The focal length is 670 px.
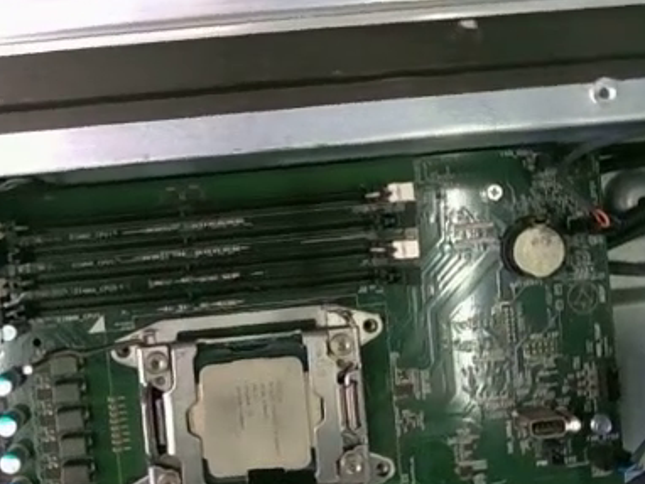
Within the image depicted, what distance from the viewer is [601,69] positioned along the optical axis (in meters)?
0.11

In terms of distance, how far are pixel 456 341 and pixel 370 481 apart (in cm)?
6.3

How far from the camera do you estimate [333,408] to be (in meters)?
0.25

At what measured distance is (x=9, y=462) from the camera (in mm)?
233

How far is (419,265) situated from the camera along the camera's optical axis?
0.26m

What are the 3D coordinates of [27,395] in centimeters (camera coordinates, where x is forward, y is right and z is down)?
(24.1, -11.1, 5.8)

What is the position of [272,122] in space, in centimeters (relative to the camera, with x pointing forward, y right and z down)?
(10.4, -0.8, -1.9)

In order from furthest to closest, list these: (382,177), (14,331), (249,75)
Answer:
(382,177), (14,331), (249,75)

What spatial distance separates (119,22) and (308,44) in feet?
0.64

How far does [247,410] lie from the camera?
0.808 ft

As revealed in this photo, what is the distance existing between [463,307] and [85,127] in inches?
7.66

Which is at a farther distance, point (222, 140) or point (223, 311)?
point (223, 311)

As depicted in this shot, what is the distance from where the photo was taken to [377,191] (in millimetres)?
254

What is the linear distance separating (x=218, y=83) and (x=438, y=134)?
3.5 cm

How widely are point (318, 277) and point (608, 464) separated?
130mm

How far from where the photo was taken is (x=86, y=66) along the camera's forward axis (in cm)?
9.8

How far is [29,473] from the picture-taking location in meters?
0.24

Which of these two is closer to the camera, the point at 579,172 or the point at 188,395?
the point at 188,395

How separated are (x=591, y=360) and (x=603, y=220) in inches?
2.30

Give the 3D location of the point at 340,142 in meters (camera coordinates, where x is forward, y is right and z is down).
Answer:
(0.106, 0.003, -0.016)

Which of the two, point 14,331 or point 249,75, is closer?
point 249,75

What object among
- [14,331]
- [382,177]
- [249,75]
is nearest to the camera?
[249,75]

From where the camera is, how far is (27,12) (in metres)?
0.26
